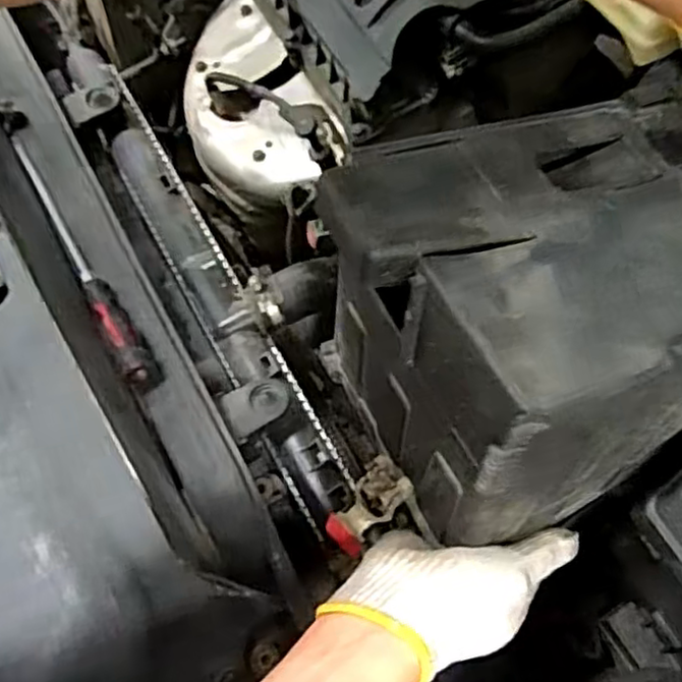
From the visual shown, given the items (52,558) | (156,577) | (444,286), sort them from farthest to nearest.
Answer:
(52,558)
(156,577)
(444,286)

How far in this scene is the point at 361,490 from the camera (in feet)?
1.396

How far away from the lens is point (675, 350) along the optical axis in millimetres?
295

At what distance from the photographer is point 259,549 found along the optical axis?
468 mm

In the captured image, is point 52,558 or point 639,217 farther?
point 52,558

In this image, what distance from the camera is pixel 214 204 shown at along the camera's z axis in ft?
3.575

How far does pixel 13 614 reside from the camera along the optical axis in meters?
0.547

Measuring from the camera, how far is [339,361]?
50.0 cm

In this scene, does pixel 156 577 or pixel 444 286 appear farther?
pixel 156 577

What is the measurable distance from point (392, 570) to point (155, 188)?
0.441 metres

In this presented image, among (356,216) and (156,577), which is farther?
(156,577)

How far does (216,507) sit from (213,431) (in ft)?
0.179

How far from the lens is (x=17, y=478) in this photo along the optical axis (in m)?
0.588

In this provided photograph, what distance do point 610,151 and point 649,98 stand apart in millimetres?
50

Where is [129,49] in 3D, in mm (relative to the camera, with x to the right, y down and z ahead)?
(-219, -312, 835)

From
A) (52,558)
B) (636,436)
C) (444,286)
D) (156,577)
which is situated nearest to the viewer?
(444,286)

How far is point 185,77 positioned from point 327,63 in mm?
244

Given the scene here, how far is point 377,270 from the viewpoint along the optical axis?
332 millimetres

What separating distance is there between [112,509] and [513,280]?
0.347 metres

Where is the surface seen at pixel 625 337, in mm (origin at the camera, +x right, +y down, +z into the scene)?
(134, -2, 305)

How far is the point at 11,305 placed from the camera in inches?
24.27

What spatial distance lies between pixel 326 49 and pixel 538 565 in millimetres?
466

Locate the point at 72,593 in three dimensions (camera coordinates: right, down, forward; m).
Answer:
(-0.196, 0.192, 0.540)
